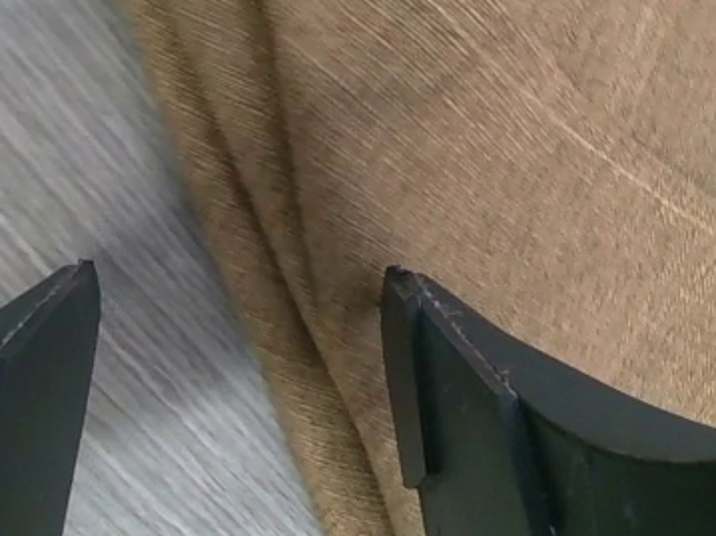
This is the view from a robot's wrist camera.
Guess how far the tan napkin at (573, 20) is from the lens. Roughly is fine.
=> About 18 centimeters.
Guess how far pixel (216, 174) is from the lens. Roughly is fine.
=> About 15 centimeters.
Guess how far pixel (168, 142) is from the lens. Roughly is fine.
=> About 15 centimeters.
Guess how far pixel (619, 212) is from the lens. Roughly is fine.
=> About 19 centimeters.
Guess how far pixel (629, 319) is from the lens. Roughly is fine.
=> About 20 centimeters.
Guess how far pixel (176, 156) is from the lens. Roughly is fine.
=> About 15 centimeters.
